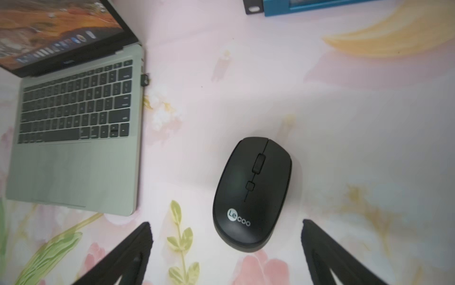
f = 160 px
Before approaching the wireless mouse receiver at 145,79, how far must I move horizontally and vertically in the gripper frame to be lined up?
left 10.9 cm; up 5.9 cm
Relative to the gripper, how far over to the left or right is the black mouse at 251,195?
right 2.1 cm
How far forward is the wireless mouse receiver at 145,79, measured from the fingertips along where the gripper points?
16.0 cm
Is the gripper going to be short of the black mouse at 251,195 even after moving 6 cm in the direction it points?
no
